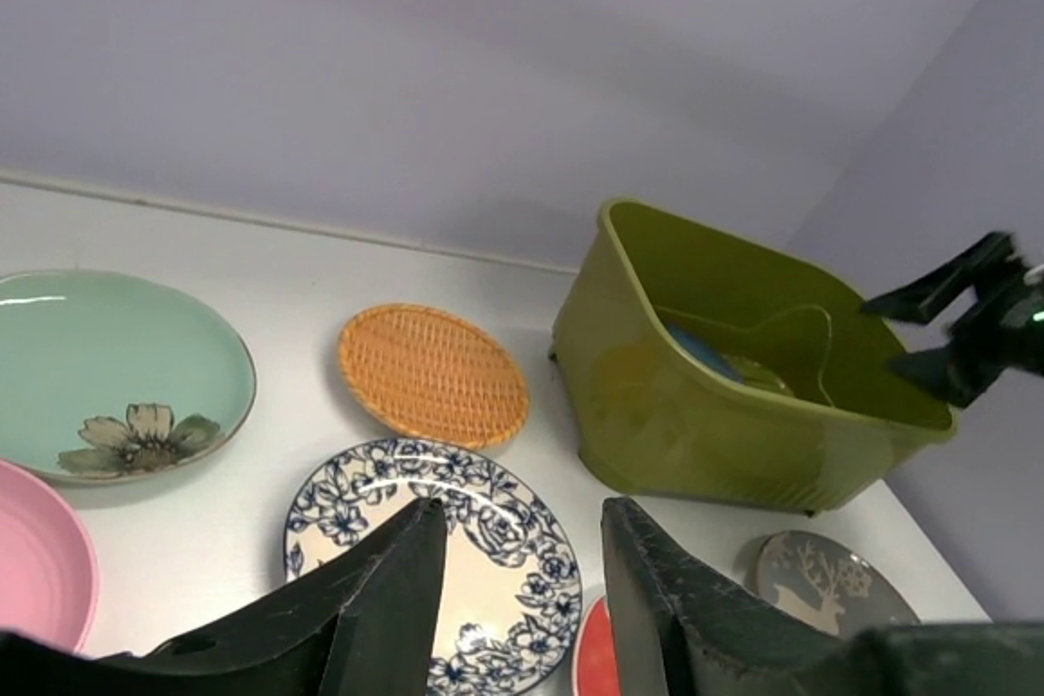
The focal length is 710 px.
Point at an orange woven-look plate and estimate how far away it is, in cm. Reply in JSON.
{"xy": [421, 366], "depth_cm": 62.4}
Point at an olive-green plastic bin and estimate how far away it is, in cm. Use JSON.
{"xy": [669, 426], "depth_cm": 57.5}
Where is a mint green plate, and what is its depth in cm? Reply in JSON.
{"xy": [107, 377], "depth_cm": 47.7}
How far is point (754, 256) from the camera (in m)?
0.773
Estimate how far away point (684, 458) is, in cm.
60.0
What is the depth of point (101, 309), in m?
0.510
